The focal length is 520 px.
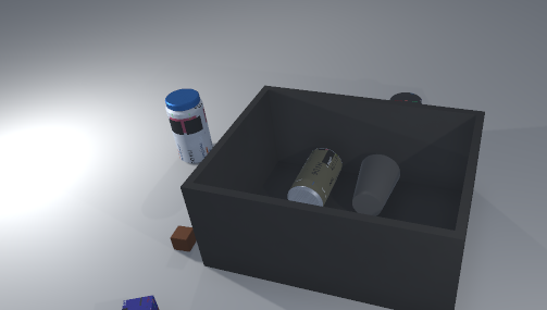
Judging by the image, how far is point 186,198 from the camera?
2.536ft

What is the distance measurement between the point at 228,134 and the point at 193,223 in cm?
15.6

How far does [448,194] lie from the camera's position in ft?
3.011

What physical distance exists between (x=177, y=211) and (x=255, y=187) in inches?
5.82

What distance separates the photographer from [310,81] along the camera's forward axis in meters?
1.319

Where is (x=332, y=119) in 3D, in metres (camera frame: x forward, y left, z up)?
(0.942, -0.108, 0.066)

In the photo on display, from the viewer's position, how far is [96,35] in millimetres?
1702

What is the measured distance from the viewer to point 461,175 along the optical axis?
901 millimetres

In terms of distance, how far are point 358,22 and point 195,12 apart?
0.562 meters

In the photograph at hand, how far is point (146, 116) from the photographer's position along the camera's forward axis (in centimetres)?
126.6

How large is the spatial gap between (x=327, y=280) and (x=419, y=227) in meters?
0.186

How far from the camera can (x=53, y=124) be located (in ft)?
4.214

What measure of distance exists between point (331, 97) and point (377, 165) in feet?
0.483

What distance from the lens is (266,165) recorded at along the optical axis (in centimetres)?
100.8

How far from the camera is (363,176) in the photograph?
0.890 m

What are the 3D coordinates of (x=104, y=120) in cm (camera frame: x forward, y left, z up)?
(127.5, 39.4, 8.2)

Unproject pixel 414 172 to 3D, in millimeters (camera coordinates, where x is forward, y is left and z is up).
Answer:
(939, -262, -33)
